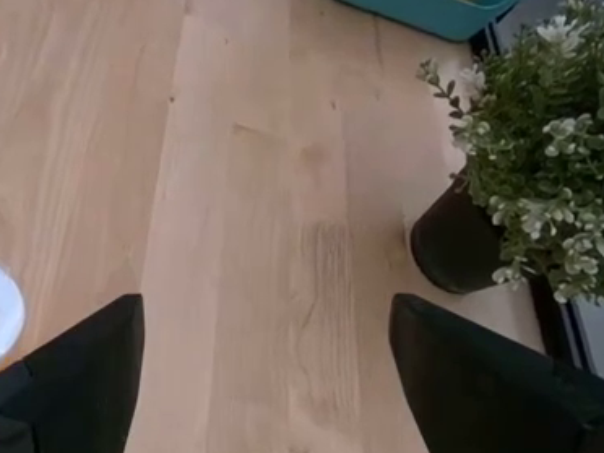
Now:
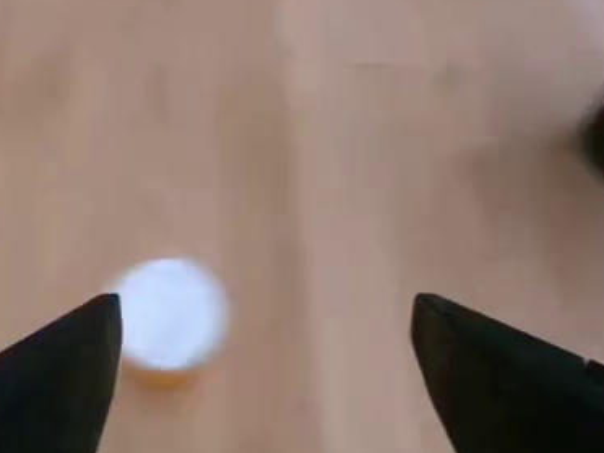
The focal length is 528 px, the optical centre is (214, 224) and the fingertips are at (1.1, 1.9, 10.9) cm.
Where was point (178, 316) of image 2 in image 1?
out of view
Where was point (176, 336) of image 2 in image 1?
out of view
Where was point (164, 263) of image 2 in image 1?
out of view
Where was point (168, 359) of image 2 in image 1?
out of view
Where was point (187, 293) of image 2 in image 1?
out of view
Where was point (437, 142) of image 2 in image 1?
[289, 211]
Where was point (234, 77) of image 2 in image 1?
[117, 107]
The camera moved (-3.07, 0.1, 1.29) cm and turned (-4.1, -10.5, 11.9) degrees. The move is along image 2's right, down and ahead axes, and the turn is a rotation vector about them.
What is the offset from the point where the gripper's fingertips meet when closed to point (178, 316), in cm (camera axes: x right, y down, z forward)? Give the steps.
Same point in image 1: out of view, so can't triangulate
Depth by eye ~ 20.4 cm
Right of the camera = (x - centre x) * depth / focal length = (178 - 214) * 20.4 / 528 = -1.4 cm
Down from the camera = (y - centre y) * depth / focal length = (316 - 224) * 20.4 / 528 = 3.6 cm
From the fingertips = (right, down, depth) - fingertips = (-1.4, 3.6, 20.4) - (1.1, 1.9, 10.9) = (-2.5, 1.7, 9.5) cm
If I closed now, would that point be between the fingertips? no
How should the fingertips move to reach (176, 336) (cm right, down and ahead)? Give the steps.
Same point in image 1: out of view, so can't triangulate
Depth by eye ~ 20.0 cm
Right of the camera = (x - centre x) * depth / focal length = (176 - 214) * 20.0 / 528 = -1.4 cm
Down from the camera = (y - centre y) * depth / focal length = (336 - 224) * 20.0 / 528 = 4.2 cm
From the fingertips = (right, down, depth) - fingertips = (-1.4, 4.2, 20.0) - (1.1, 1.9, 10.9) = (-2.5, 2.3, 9.1) cm
If I closed now, would that point be between the fingertips? no
